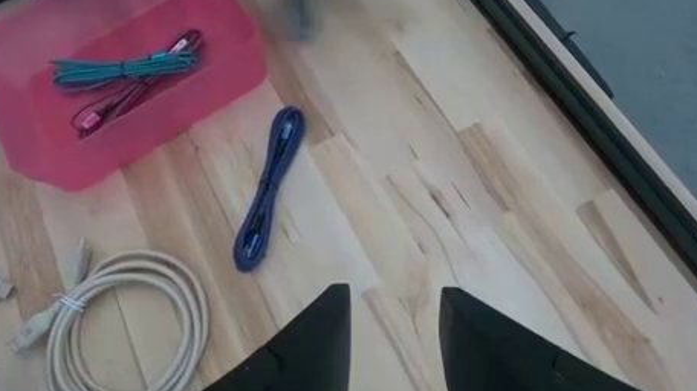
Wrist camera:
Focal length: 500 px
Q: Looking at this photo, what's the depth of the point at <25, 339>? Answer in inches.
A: 17.0
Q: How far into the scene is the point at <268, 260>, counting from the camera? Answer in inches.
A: 17.7
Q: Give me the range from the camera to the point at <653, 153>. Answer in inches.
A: 17.3
